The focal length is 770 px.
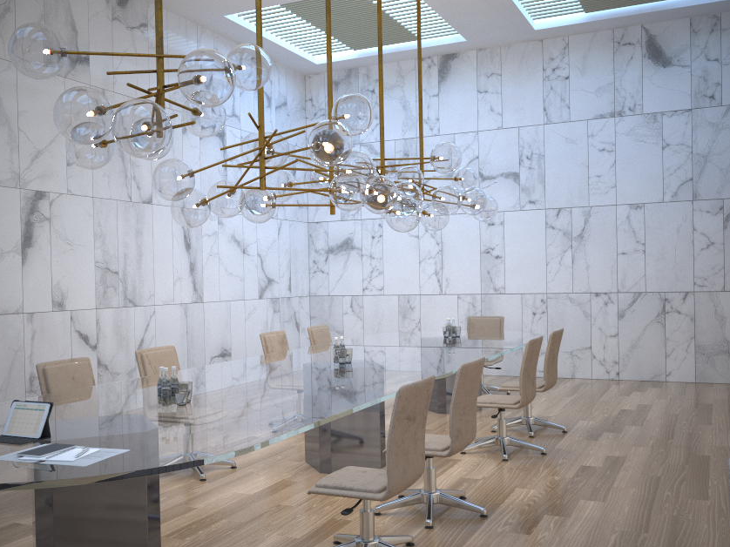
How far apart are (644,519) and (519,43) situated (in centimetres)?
851

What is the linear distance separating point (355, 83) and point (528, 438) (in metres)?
7.47

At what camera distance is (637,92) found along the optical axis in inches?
432

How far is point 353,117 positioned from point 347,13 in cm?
592

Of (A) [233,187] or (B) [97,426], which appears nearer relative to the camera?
(B) [97,426]

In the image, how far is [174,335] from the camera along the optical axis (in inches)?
388

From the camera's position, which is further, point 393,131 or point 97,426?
point 393,131

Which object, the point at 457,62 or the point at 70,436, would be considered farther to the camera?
the point at 457,62

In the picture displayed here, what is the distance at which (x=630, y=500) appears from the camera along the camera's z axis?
204 inches

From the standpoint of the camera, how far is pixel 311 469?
619 cm

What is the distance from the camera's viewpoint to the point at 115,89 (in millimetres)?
8984

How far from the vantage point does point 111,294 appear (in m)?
8.83

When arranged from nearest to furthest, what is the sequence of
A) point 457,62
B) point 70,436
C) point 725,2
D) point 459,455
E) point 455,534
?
1. point 70,436
2. point 455,534
3. point 459,455
4. point 725,2
5. point 457,62

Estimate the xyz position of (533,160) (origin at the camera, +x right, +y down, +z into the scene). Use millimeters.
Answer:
(2507, -1677, 11583)

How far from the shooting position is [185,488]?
567 cm

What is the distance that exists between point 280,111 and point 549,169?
170 inches

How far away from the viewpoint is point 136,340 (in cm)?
919

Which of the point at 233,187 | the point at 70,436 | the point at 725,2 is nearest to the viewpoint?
the point at 70,436

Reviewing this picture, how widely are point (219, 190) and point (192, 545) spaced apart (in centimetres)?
250

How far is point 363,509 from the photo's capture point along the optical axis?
411 centimetres

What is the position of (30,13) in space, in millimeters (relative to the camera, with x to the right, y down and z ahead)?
(-3416, -2650, 7885)

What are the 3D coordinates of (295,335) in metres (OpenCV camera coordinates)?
(-1.14, 1.03, 12.69)

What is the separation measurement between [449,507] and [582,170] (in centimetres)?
738
